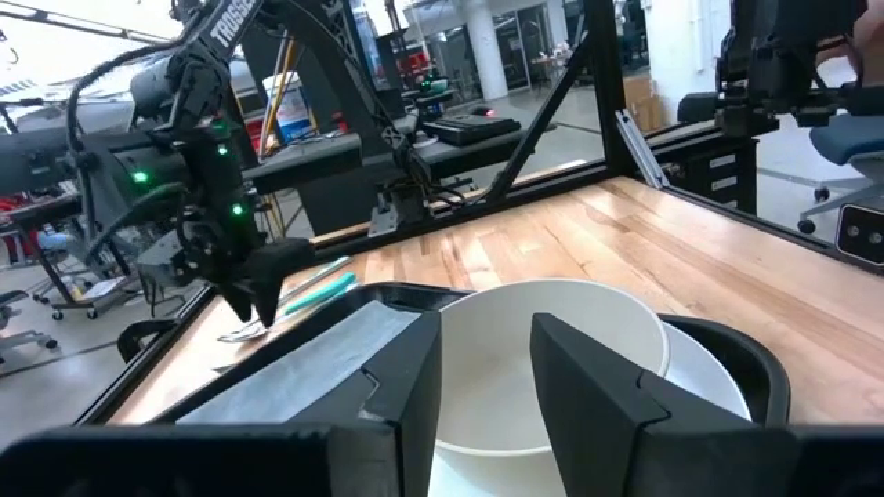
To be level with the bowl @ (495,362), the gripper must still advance 7.8 in.
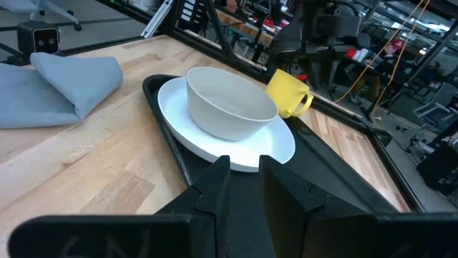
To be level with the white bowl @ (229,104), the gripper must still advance 14.5 in.
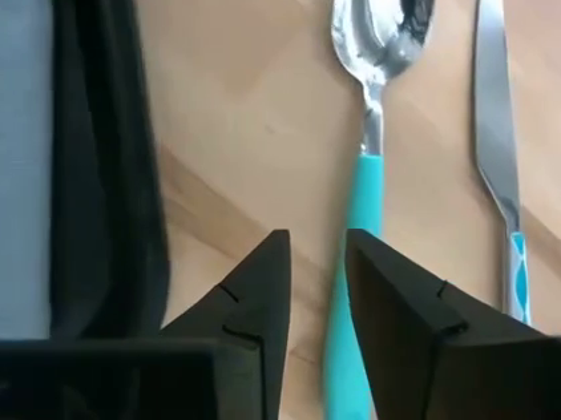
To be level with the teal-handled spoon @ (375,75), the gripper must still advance 3.2 in.
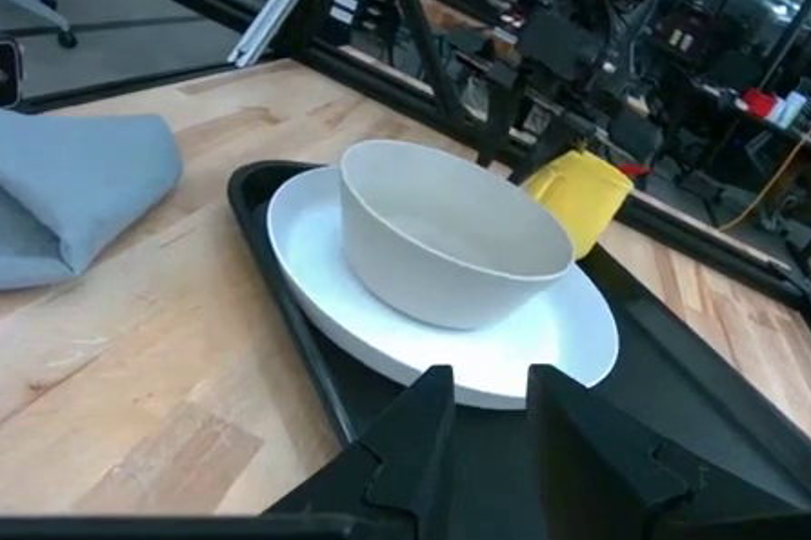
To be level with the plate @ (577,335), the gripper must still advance 11.7 in.
